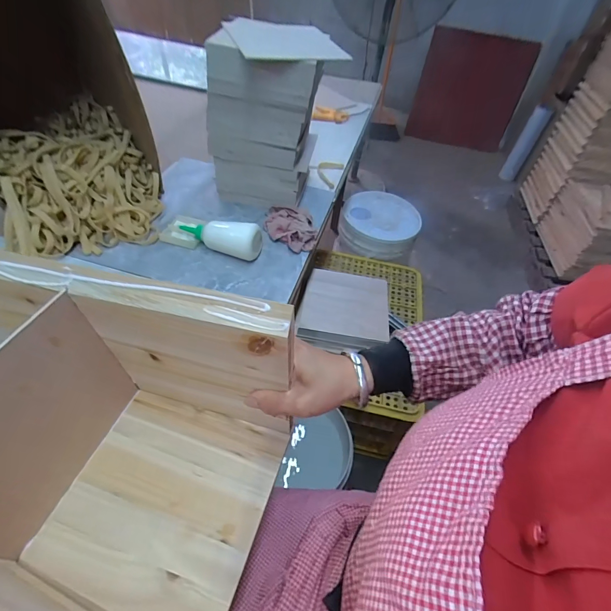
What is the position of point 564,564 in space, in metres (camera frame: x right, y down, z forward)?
(0.101, 0.101, 0.133)

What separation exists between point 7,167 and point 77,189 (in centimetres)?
10.0

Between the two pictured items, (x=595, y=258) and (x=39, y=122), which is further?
(x=595, y=258)

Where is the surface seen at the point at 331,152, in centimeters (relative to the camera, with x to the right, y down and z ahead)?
(8.9, -52.9, 118.8)

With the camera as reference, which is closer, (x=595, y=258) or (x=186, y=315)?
(x=186, y=315)

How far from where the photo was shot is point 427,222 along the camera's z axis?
1927 millimetres

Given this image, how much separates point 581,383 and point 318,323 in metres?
0.55

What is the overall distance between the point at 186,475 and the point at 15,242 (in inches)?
19.87

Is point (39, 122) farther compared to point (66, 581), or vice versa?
point (39, 122)

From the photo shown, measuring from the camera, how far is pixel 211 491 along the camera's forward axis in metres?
0.37

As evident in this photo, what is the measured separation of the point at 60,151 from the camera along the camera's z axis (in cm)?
62.1

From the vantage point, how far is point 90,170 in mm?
626

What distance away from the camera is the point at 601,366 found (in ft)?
0.60

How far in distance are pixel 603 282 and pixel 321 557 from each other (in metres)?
0.41

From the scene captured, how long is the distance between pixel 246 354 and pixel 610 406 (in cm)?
23.9

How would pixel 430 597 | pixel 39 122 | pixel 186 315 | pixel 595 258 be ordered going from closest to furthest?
pixel 430 597, pixel 186 315, pixel 39 122, pixel 595 258

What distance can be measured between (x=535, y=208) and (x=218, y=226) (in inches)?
75.57

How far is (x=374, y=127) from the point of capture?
251.5cm

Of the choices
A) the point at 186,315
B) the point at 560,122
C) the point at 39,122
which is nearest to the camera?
the point at 186,315

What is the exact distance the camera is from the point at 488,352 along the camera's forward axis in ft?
1.14

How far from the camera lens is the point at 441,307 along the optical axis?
5.174 ft

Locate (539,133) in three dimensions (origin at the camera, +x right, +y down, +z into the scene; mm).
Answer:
(1525, -1126, 2239)

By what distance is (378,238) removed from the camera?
123.3cm
